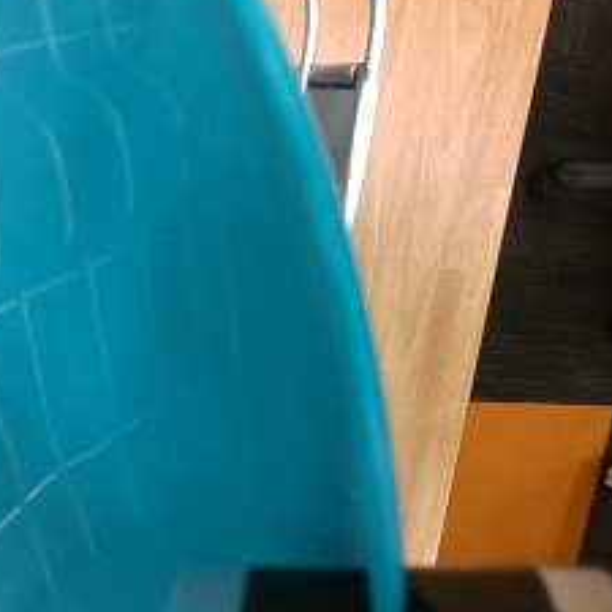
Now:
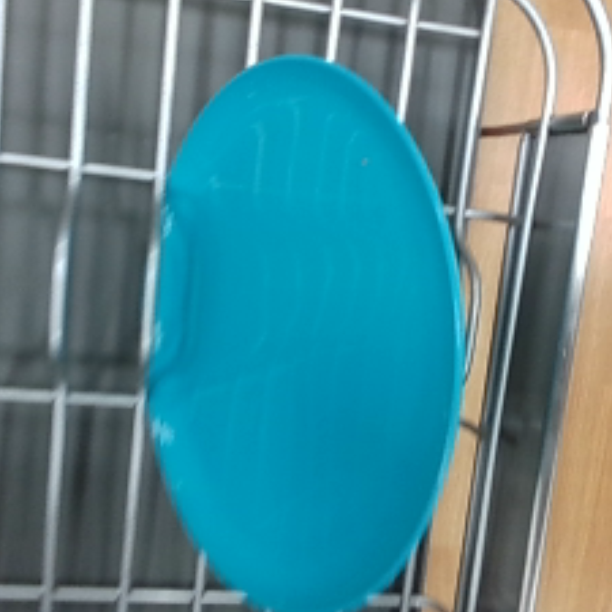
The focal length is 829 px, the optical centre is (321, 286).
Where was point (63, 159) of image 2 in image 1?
out of view
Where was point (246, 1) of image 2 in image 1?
out of view
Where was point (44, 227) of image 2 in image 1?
out of view
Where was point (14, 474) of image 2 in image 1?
out of view
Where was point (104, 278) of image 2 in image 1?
out of view
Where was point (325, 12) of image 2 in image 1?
out of view
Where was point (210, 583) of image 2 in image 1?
out of view
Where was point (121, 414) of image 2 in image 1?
out of view
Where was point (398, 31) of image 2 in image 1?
out of view
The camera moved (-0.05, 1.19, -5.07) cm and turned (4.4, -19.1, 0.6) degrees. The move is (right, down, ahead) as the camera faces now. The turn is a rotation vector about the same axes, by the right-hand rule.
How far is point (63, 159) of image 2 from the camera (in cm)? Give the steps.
Same point in image 1: out of view, so can't triangulate
Depth ≈ 33.2 cm
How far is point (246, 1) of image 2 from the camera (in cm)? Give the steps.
Same point in image 1: out of view, so can't triangulate
Depth ≈ 33.3 cm
